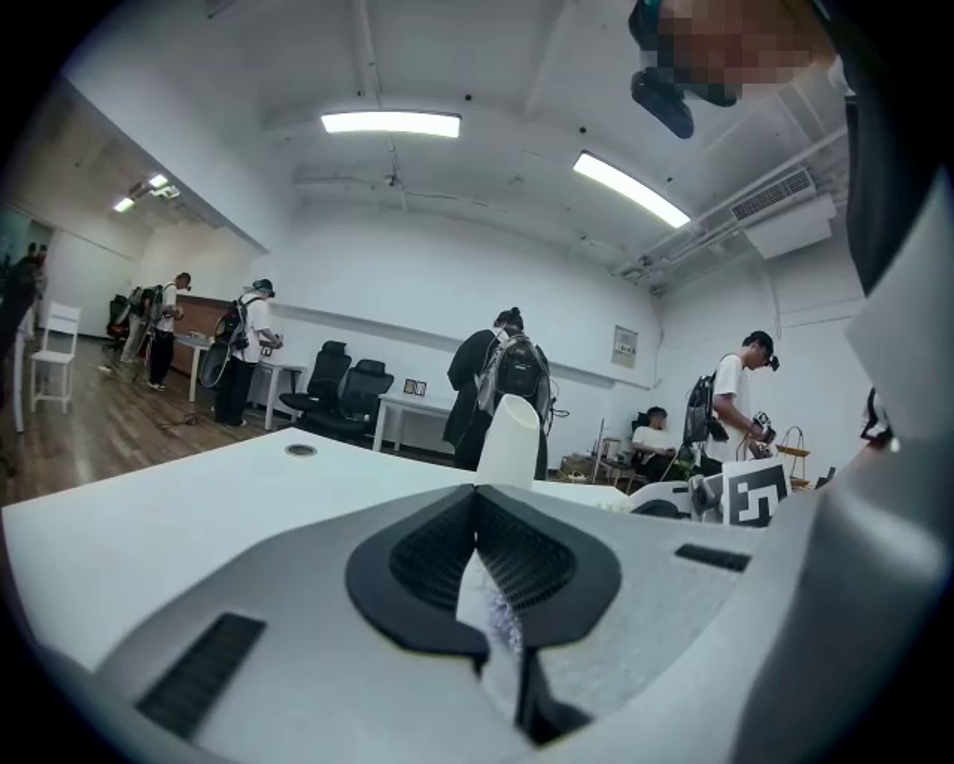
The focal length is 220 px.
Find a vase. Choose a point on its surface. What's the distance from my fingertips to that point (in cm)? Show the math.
Where the fingertips would meet: pixel (490, 482), depth ~ 11.0 cm
Vase: pixel (513, 440), depth ~ 25.2 cm
Forward = object depth - fingertip depth = 25.2 - 11.0 = 14.2 cm
Right of the fingertips ~ 3.6 cm
Down from the fingertips ~ 1.8 cm
Distance = sqrt(forward**2 + right**2 + down**2) = sqrt(14.2**2 + 3.6**2 + 1.8**2) = 14.8 cm
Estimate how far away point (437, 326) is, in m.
2.597
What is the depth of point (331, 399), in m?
2.265
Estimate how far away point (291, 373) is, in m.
2.147
